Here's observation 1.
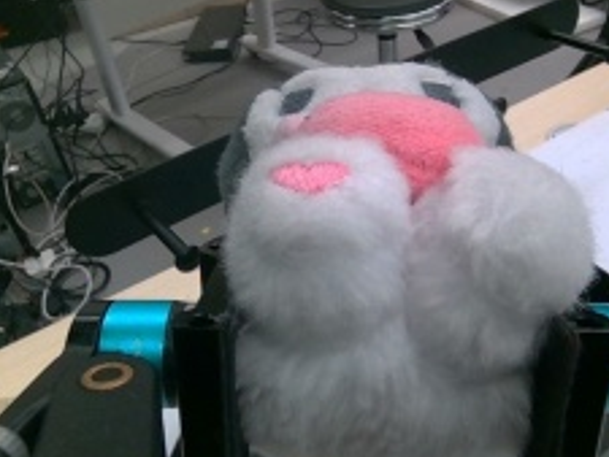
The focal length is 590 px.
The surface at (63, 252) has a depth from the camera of 1.43 meters.
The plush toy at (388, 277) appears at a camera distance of 0.07 meters.
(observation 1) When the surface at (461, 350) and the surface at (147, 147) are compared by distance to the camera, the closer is the surface at (461, 350).
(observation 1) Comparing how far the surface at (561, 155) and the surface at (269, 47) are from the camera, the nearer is the surface at (561, 155).
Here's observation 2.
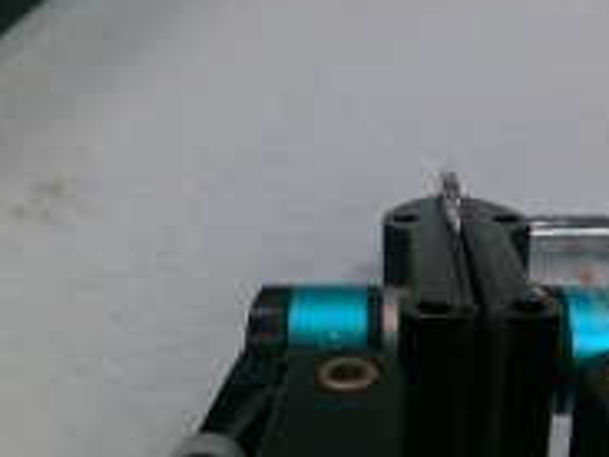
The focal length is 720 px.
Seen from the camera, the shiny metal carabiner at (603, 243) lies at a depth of 0.13 meters.
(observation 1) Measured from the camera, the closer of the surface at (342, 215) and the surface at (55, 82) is the surface at (342, 215).
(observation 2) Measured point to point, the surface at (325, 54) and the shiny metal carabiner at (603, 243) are 0.07 meters apart.
